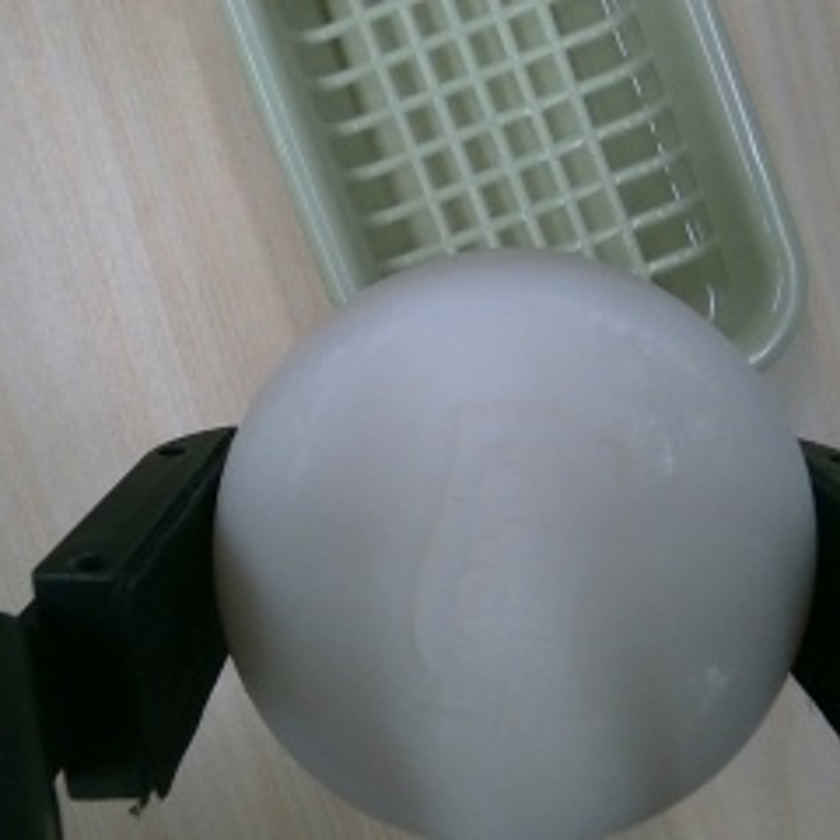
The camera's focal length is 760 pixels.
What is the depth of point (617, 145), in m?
0.156
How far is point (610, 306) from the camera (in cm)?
7.2
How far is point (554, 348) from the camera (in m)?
0.070
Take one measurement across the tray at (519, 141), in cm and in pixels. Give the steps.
Actual span ≈ 8.9 cm
Edge pixels: (292, 183), (775, 183)
Span in pixels = 775 - 292 = 483 px
